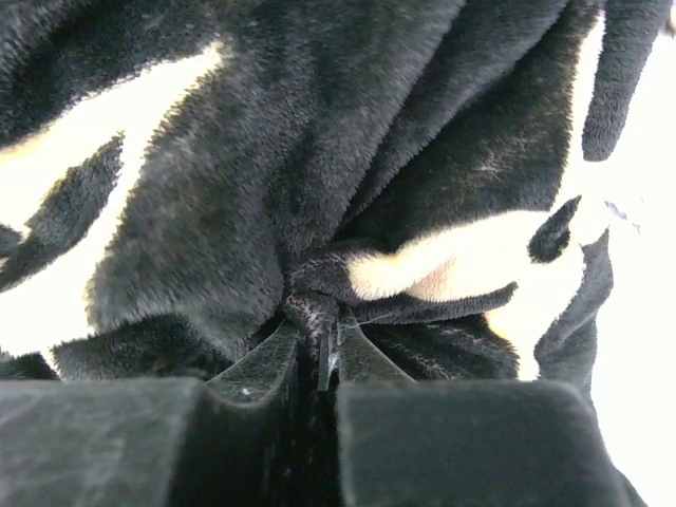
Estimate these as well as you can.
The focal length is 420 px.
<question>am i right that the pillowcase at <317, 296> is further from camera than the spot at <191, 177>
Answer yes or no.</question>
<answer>Yes</answer>
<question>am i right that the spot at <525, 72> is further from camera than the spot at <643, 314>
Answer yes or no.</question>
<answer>No</answer>
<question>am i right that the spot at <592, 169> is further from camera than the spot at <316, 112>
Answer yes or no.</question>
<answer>Yes</answer>
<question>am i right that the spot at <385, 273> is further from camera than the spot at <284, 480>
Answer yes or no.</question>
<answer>Yes</answer>
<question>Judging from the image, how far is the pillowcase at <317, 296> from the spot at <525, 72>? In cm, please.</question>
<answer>8.9</answer>
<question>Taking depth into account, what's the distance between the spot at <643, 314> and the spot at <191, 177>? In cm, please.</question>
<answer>25.7</answer>
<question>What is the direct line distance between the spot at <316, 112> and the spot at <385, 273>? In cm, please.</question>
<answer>4.8</answer>
